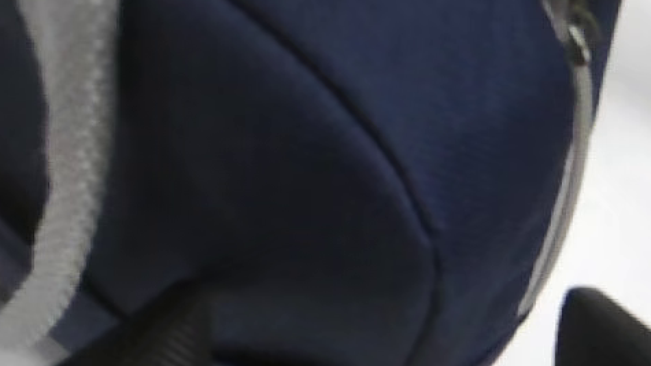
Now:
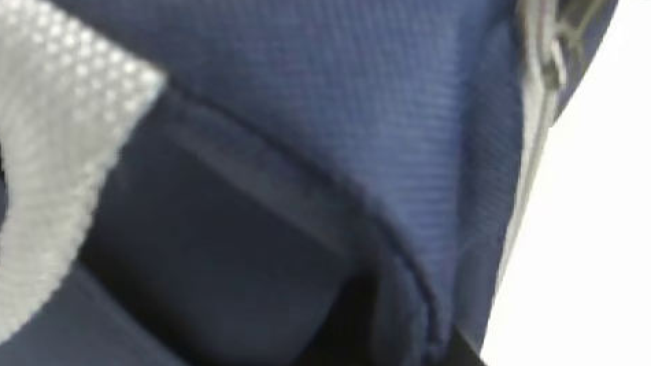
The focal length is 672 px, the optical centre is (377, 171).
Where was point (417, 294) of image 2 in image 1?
moved
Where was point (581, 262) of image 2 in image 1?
out of view
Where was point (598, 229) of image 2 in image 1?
out of view
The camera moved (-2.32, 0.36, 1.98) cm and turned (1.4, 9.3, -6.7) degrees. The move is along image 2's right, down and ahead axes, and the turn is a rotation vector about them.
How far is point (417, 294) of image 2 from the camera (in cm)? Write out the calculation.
In image 1: it moved, so can't triangulate
Depth ≈ 9.2 cm
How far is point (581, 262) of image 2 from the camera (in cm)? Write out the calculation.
In image 1: out of view, so can't triangulate
Depth ≈ 36.2 cm
